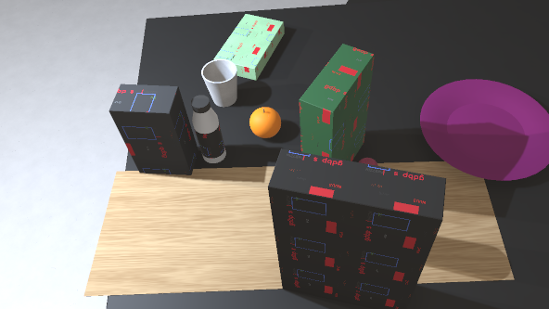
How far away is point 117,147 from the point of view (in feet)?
6.204

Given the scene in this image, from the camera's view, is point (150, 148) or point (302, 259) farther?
point (150, 148)

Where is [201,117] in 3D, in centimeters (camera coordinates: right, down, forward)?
(-12.0, -6.2, 82.4)

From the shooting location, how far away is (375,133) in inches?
36.62

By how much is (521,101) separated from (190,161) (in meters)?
0.663

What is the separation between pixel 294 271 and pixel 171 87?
1.174 ft

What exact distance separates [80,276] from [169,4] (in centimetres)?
143.3

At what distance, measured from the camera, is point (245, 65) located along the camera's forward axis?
3.366 feet

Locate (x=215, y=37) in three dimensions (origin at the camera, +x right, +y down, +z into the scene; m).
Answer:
(-0.134, -0.270, 1.143)

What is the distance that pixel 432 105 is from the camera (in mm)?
944

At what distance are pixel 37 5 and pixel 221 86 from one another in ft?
6.459

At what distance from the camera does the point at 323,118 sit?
698mm

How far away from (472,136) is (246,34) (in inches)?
21.04

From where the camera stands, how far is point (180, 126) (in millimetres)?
823

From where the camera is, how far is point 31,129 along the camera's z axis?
6.489 feet

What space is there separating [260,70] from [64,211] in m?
1.032

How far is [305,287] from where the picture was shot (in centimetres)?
71.4

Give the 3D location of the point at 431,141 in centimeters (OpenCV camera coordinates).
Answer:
(29.6, -2.5, 88.4)

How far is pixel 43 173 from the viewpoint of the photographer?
6.016 feet
